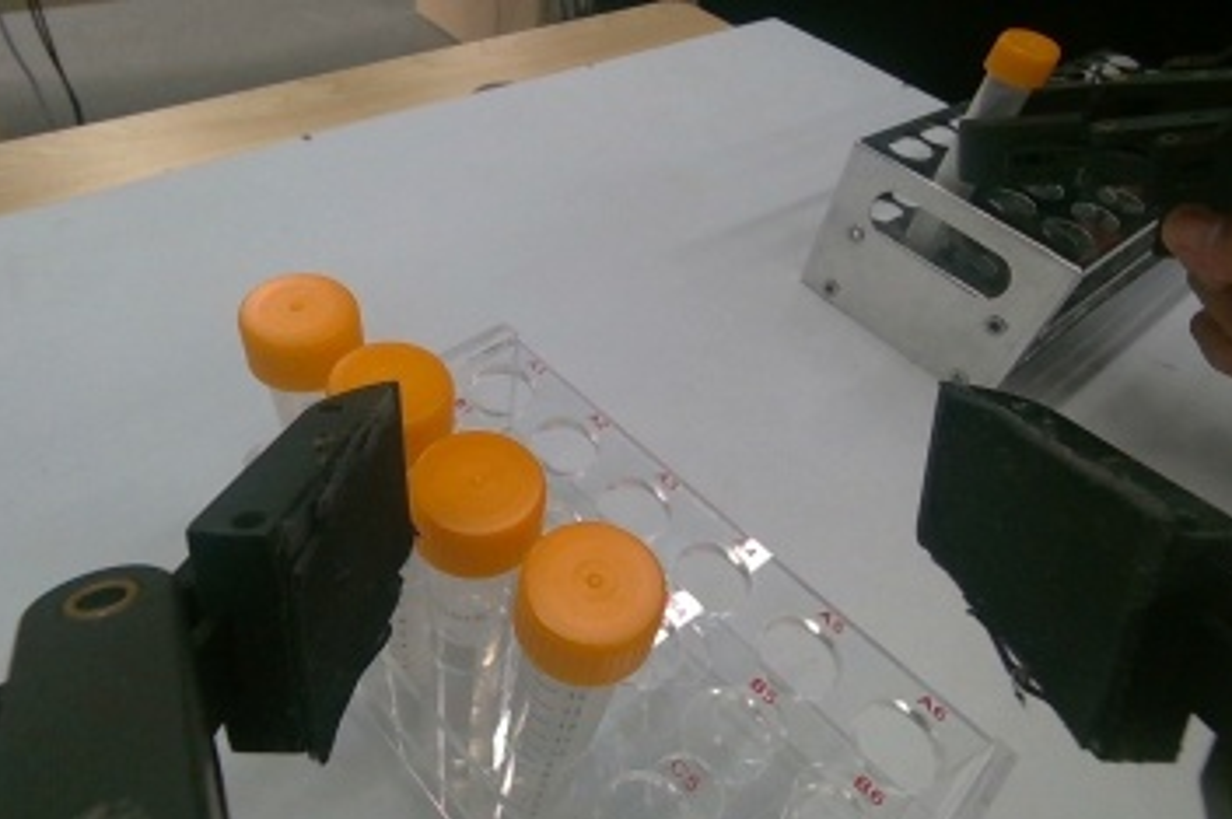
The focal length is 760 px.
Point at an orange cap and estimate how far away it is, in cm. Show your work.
Position in the image: (589, 589)
Endpoints: (570, 680), (608, 527)
Span in the image = sqrt((608 - 570)^2 + (680 - 527)^2) = 158 px
True span ≈ 2.1 cm
Depth = focal length * true span / span in the image = 760 * 2.1 / 158 = 10.1 cm
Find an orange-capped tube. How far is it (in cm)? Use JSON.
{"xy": [400, 362], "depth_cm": 12.8}
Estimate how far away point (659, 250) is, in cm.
36.9
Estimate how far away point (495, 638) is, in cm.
13.8
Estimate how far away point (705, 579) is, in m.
0.168
